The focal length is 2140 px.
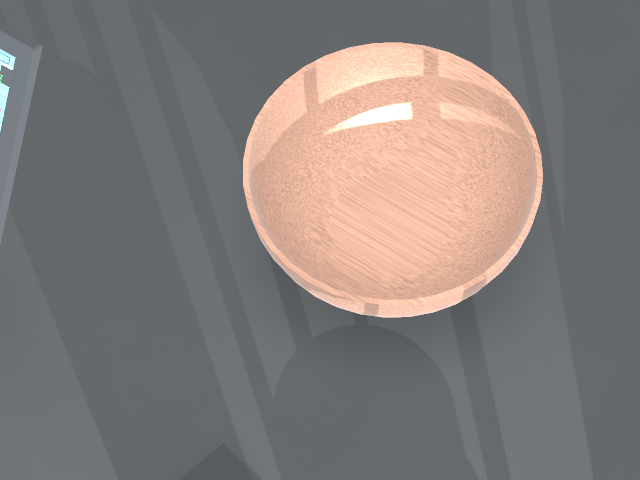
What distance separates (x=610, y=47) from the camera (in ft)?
4.084

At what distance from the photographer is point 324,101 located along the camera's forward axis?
1186 millimetres

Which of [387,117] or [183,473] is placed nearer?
[183,473]

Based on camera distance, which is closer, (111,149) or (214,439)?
(214,439)

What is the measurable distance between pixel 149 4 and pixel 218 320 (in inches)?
8.27

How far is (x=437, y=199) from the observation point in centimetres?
119.5

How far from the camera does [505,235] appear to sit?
1.157 metres

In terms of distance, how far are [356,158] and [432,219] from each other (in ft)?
0.184

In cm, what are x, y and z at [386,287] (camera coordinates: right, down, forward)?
(3.6, 2.6, 116.8)

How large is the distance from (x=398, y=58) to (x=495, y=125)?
0.212 feet

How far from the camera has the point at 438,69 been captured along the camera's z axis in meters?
1.177

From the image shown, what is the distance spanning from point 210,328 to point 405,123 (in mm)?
160

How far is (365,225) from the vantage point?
118.8 cm

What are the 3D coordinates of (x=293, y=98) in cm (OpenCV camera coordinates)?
(-1.4, -7.7, 117.0)

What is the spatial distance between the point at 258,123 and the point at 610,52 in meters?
0.228

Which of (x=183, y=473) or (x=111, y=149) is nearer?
(x=183, y=473)

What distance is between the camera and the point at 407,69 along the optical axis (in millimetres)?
1182

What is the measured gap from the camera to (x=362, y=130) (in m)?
1.202

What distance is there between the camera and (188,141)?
3.997ft

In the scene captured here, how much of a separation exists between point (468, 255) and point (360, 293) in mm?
64

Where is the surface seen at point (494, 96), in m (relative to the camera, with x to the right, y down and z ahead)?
(0.095, -0.078, 1.163)
